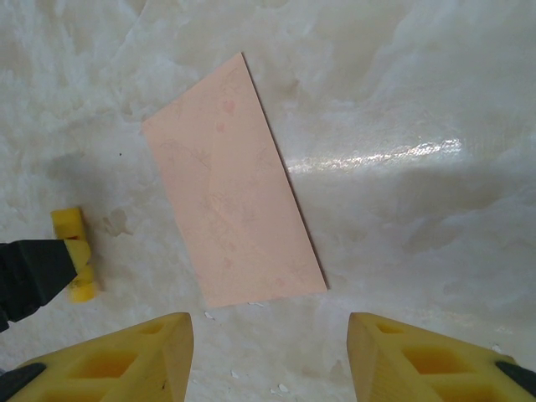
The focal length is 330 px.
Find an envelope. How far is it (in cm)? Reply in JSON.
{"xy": [240, 225], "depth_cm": 23.5}
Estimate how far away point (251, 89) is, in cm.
20.9
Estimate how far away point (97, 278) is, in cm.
35.8
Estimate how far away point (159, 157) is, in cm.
26.6
